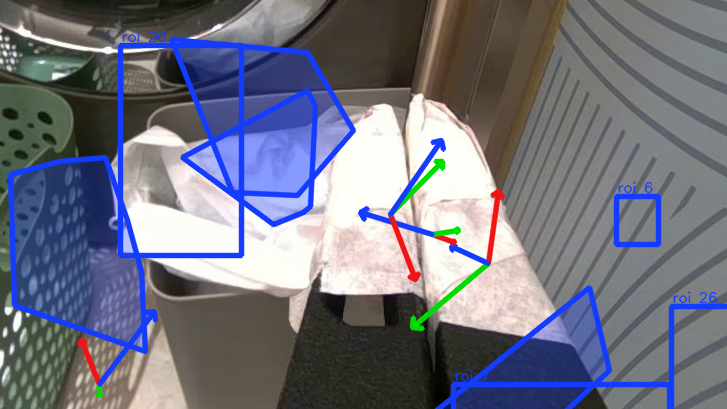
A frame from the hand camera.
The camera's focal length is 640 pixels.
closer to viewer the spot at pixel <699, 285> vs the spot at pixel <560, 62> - The spot at pixel <699, 285>
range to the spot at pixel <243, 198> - 0.609 m
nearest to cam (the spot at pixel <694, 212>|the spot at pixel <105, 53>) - The spot at pixel <694, 212>
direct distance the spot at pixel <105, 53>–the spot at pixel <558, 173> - 0.524 m
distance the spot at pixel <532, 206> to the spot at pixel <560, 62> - 0.080 m
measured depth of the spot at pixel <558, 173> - 0.316 m
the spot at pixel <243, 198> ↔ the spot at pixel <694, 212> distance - 0.450 m
